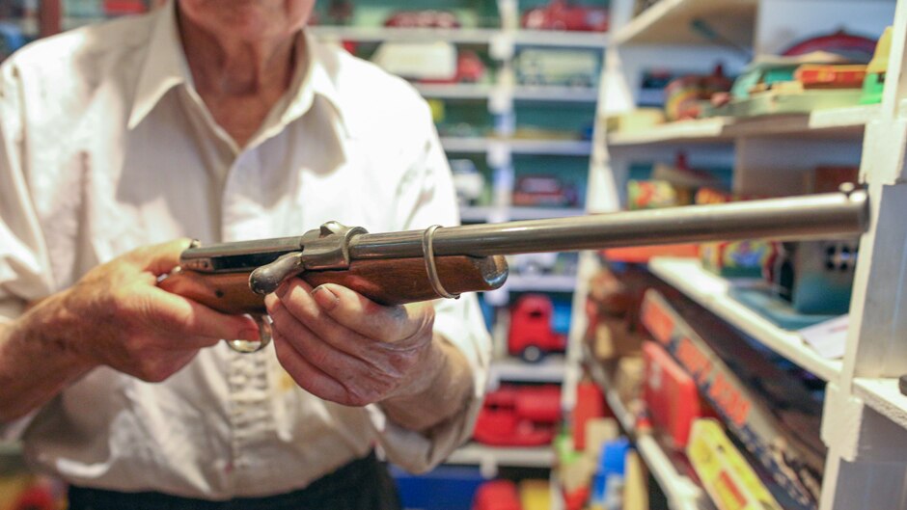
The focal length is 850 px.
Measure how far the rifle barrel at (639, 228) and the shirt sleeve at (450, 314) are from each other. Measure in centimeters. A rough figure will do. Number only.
41
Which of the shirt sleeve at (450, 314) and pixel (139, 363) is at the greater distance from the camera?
shirt sleeve at (450, 314)
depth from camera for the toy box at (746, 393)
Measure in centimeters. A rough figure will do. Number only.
109
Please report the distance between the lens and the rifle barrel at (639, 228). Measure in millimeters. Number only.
638
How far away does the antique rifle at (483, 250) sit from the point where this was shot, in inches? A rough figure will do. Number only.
27
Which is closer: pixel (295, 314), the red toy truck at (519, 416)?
pixel (295, 314)
